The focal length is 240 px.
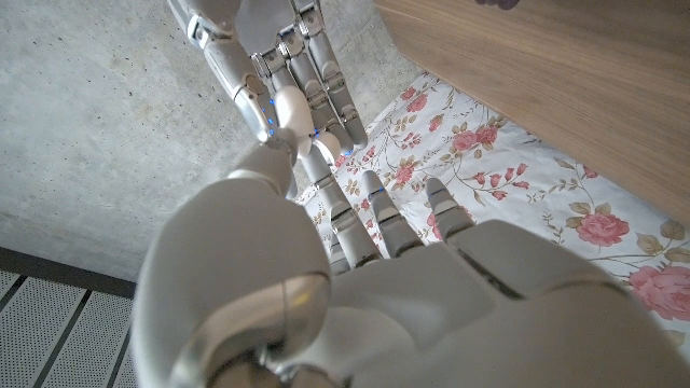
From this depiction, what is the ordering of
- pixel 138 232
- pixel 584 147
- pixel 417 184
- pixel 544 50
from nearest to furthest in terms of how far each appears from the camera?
pixel 544 50 → pixel 584 147 → pixel 417 184 → pixel 138 232

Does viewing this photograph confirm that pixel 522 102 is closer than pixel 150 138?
Yes

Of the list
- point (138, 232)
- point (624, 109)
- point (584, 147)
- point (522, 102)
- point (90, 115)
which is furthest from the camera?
point (138, 232)

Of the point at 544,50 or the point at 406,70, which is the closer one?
the point at 544,50

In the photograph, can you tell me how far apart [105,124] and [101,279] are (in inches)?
28.20

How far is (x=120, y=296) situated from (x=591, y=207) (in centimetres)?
161.4

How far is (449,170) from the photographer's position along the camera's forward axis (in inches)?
21.65

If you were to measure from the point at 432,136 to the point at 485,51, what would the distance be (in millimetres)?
244

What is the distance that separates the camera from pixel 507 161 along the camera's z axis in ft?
1.54

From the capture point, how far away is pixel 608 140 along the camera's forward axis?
0.30 m

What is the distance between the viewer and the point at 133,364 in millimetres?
1005

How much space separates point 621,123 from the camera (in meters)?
0.27

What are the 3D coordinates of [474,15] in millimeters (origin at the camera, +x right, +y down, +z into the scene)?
(211, -263, 373)

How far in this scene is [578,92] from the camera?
296mm

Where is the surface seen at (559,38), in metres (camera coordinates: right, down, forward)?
(0.249, -0.168, 0.272)

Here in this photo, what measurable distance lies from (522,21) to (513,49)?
50 mm

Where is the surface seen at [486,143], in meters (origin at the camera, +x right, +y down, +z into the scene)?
(0.319, -0.111, 0.520)

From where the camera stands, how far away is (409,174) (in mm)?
637

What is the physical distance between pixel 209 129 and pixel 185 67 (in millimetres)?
187

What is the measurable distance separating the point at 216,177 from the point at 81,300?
0.74m

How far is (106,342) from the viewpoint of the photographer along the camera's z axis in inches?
38.62

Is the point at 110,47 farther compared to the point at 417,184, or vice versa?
the point at 110,47

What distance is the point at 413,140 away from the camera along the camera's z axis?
2.220ft
